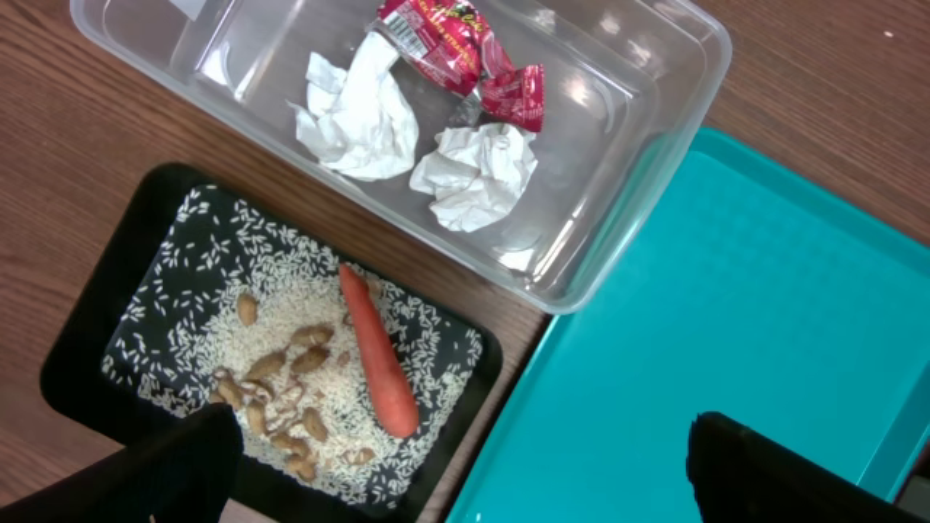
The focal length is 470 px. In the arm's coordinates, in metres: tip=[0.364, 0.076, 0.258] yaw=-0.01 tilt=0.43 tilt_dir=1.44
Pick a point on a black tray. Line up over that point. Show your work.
Black tray: pixel (98, 404)
Where the gripper would land: (445, 297)
Offset right in the image ≈ -0.254 m
Offset up in the image ≈ -0.082 m
Image right, in the arm's axes = (cos(yaw), sin(yaw)) = (cos(-0.01), sin(-0.01)) = (1.000, -0.010)
Image up, in the arm's axes = (-sin(yaw), cos(yaw)) = (0.010, 1.000)
Move = offset right × image right + offset up × image up = -0.254 × (1.000, -0.010) + (-0.082) × (0.010, 1.000) = (-0.255, -0.079) m
Goal = tip + move = (0.364, 0.076) + (-0.255, -0.079) = (0.109, -0.003) m
Length of the move = √((-0.255)² + (-0.079)²) = 0.267 m
Lined up before moving (within 0.02 m)? 0.267 ≥ 0.02, so no
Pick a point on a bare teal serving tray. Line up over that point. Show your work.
Bare teal serving tray: pixel (753, 320)
Where the gripper would land: (445, 297)
Offset right in the image ≈ 0.241 m
Offset up in the image ≈ -0.016 m
Image right, in the arm's axes = (cos(yaw), sin(yaw)) = (cos(-0.01), sin(-0.01)) = (1.000, -0.010)
Image up, in the arm's axes = (-sin(yaw), cos(yaw)) = (0.010, 1.000)
Move = offset right × image right + offset up × image up = 0.241 × (1.000, -0.010) + (-0.016) × (0.010, 1.000) = (0.241, -0.018) m
Goal = tip + move = (0.364, 0.076) + (0.241, -0.018) = (0.605, 0.058) m
Length of the move = √(0.241² + (-0.018)²) = 0.242 m
Lined up before moving (within 0.02 m)? 0.242 ≥ 0.02, so no
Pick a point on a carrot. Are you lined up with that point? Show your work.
Carrot: pixel (393, 394)
Where the gripper would land: (445, 297)
Offset right in the image ≈ -0.036 m
Offset up in the image ≈ -0.065 m
Image right, in the arm's axes = (cos(yaw), sin(yaw)) = (cos(-0.01), sin(-0.01)) = (1.000, -0.010)
Image up, in the arm's axes = (-sin(yaw), cos(yaw)) = (0.010, 1.000)
Move = offset right × image right + offset up × image up = -0.036 × (1.000, -0.010) + (-0.065) × (0.010, 1.000) = (-0.037, -0.065) m
Goal = tip + move = (0.364, 0.076) + (-0.037, -0.065) = (0.327, 0.011) m
Length of the move = √((-0.037)² + (-0.065)²) = 0.075 m
Lined up (within 0.02 m)? 0.075 ≥ 0.02, so no
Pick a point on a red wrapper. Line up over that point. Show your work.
Red wrapper: pixel (438, 29)
Where the gripper would land: (445, 297)
Offset right in the image ≈ -0.008 m
Offset up in the image ≈ 0.184 m
Image right, in the arm's axes = (cos(yaw), sin(yaw)) = (cos(-0.01), sin(-0.01)) = (1.000, -0.010)
Image up, in the arm's axes = (-sin(yaw), cos(yaw)) = (0.010, 1.000)
Move = offset right × image right + offset up × image up = -0.008 × (1.000, -0.010) + 0.184 × (0.010, 1.000) = (-0.006, 0.184) m
Goal = tip + move = (0.364, 0.076) + (-0.006, 0.184) = (0.358, 0.260) m
Length of the move = √((-0.006)² + 0.184²) = 0.184 m
Lined up before moving (within 0.02 m)? 0.184 ≥ 0.02, so no
